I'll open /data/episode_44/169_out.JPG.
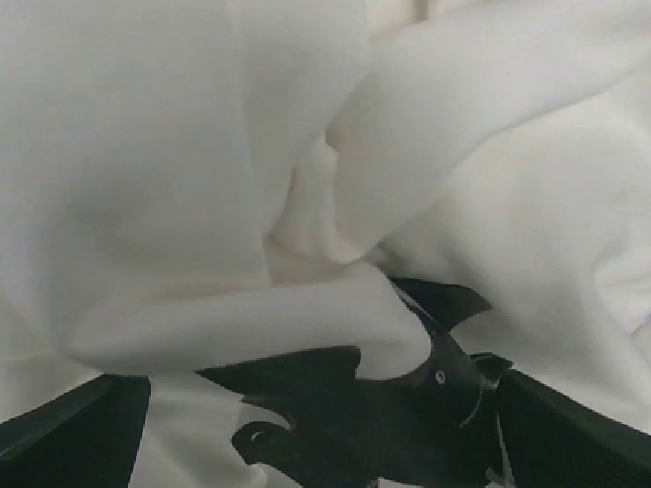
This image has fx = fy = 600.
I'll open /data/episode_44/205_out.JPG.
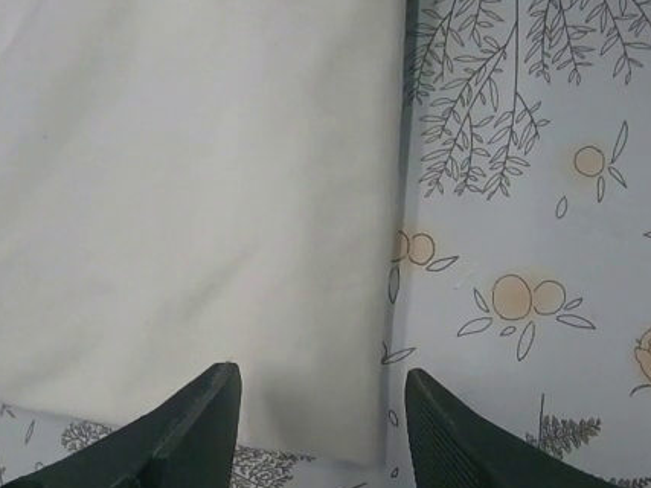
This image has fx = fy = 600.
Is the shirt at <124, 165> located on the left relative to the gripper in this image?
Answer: Yes.
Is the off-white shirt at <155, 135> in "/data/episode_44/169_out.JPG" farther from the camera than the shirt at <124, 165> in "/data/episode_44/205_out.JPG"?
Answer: No.
